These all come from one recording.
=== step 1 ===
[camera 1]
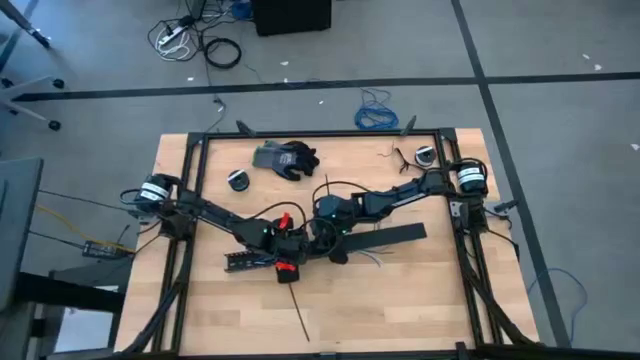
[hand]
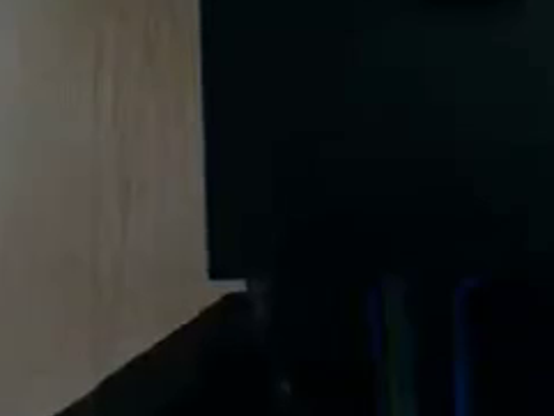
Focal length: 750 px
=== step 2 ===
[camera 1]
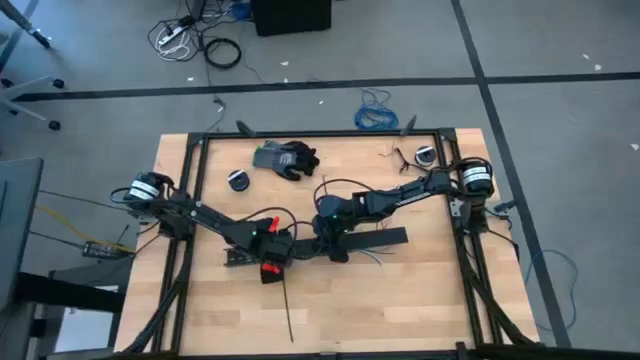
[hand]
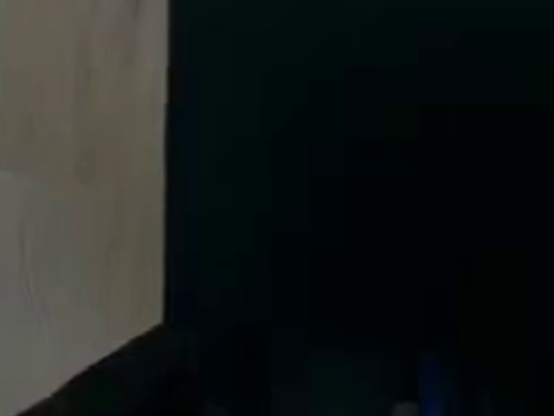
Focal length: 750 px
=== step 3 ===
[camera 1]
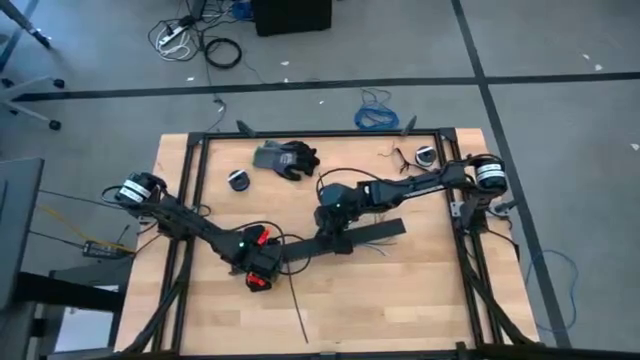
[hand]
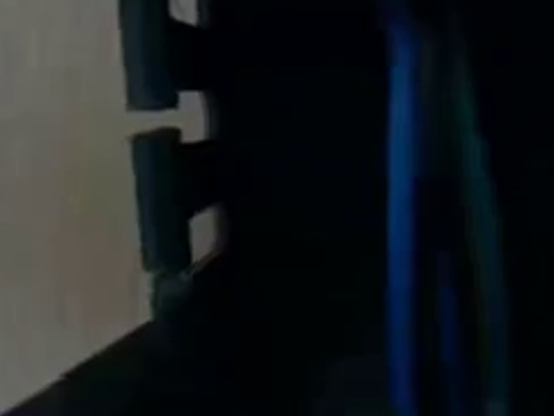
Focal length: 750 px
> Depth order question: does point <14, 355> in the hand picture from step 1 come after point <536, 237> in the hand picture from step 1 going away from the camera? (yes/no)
Yes.
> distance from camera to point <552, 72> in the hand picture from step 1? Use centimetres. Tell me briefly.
Approximately 8.4 cm.
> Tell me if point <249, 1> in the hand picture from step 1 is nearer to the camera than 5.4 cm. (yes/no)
No.
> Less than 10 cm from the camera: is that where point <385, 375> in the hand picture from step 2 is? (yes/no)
Yes.
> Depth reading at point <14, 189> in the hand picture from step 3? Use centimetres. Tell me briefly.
It's roughly 11.9 cm from the lens.
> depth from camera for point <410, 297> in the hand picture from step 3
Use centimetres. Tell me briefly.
Around 9.0 cm.
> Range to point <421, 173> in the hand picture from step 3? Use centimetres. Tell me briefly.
Its depth is about 8.8 cm.
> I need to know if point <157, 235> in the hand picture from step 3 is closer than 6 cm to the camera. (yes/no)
No.
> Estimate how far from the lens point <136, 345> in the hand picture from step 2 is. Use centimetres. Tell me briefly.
8.6 cm, roughly.
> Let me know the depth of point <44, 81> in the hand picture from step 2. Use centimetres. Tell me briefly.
Roughly 11.5 cm from the viewpoint.
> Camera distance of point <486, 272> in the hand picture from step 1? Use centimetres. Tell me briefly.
Maybe 8.5 cm.
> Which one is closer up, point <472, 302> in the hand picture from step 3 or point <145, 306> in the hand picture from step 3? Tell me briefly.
Point <472, 302> in the hand picture from step 3 is closer to the camera.
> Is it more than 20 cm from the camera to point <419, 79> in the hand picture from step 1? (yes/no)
No.
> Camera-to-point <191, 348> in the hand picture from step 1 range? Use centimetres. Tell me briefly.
I'd estimate 8.5 cm.
